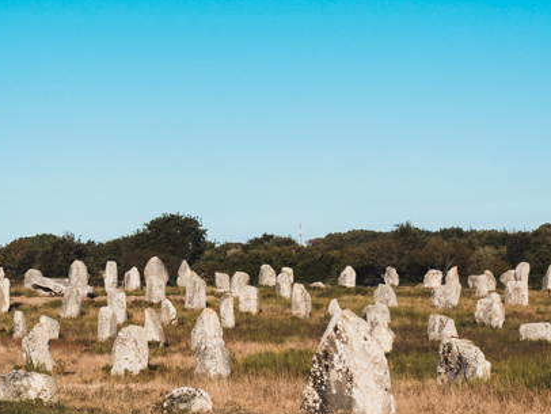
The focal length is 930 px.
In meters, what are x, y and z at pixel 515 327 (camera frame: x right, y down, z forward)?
(7.47, 3.87, 30.58)

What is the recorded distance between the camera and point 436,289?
39.5 metres

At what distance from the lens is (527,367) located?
62.2 feet

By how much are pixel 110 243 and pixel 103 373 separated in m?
50.9

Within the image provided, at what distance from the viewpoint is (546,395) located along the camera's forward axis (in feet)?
51.3

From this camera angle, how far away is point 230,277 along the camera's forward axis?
50.9 meters

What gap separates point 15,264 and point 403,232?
27550mm

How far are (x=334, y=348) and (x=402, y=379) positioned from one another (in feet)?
15.3

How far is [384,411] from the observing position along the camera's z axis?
14065 millimetres

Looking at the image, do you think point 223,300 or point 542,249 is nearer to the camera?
point 223,300

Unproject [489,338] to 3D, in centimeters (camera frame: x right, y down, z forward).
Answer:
(577, 364, 2633)

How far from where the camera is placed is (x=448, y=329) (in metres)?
26.2

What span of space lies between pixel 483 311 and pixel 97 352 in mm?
13807

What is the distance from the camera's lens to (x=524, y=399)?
1555cm

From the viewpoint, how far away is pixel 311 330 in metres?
28.7

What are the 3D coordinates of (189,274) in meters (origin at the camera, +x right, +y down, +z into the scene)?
(-3.76, 2.97, 40.48)

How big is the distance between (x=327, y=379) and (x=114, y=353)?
7.50 meters

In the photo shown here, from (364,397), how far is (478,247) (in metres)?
52.8

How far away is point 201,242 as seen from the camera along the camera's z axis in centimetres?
6853
